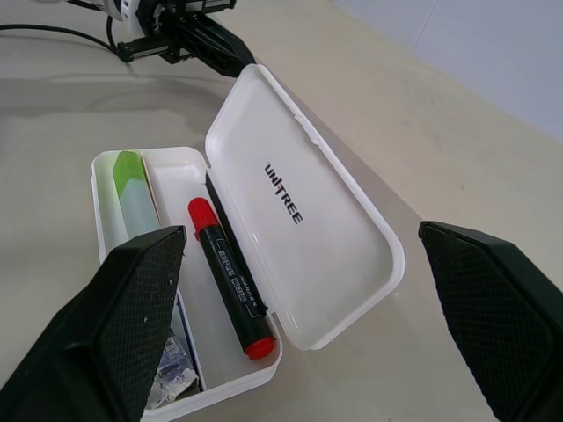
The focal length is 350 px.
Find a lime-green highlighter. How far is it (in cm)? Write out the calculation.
Location: (129, 178)
Opposite edges: (118, 197), (149, 188)
Apparent size = sqrt((149 - 118)^2 + (197 - 188)^2) = 32 px
Actual size: about 2.2 cm
Depth = focal length * actual size / apparent size = 350 * 2.2 / 32 = 24.1 cm
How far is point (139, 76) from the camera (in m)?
0.40
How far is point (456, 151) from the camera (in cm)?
47.8
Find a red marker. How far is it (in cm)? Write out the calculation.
Location: (239, 296)
Opposite edges: (216, 283), (242, 272)
Apparent size = sqrt((242 - 216)^2 + (283 - 272)^2) = 28 px
Actual size: about 1.8 cm
Depth = focal length * actual size / apparent size = 350 * 1.8 / 28 = 22.5 cm
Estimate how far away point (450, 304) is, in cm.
8.5
